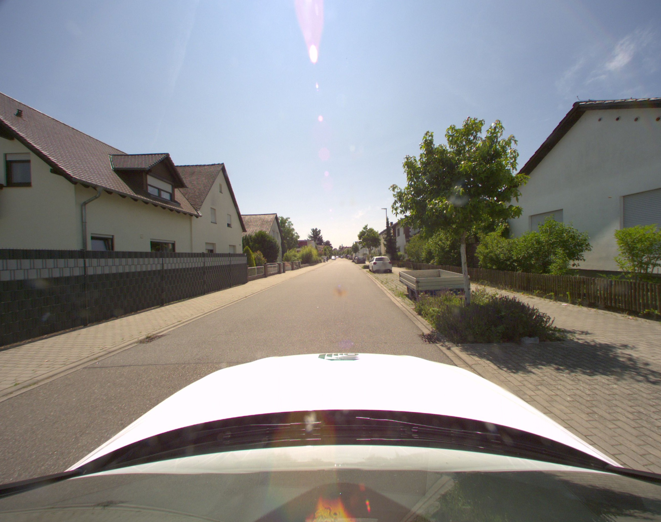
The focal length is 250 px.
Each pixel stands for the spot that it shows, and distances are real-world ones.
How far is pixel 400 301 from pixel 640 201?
8.00 m

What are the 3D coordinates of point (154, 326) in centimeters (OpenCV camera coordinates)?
(-436, 159, 598)

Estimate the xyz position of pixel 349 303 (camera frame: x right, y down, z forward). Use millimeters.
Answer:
(469, 1436, 8111)

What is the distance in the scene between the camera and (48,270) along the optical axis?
17.6 feet

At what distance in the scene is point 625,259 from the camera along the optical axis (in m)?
6.64

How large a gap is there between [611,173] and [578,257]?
9.86 feet

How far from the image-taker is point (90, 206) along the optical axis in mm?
9393

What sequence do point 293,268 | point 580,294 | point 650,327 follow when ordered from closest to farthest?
point 650,327 → point 580,294 → point 293,268

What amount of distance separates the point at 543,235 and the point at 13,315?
1446 cm

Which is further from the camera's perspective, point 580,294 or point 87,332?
point 580,294

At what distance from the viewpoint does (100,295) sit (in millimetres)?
6463

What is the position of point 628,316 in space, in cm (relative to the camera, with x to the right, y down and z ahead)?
(628, 122, 530)

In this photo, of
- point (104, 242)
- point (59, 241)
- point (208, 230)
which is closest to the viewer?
point (59, 241)

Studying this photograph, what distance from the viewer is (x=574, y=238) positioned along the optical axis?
349 inches

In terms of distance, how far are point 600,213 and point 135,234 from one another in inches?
747

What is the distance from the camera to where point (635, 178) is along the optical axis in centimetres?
775

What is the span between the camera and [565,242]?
352 inches

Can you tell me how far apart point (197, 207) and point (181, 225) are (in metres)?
1.81

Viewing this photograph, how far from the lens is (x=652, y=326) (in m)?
4.64

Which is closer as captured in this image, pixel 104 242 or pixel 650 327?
pixel 650 327

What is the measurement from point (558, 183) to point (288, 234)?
4222 centimetres

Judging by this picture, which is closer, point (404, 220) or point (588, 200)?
point (404, 220)

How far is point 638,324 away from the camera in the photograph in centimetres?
482
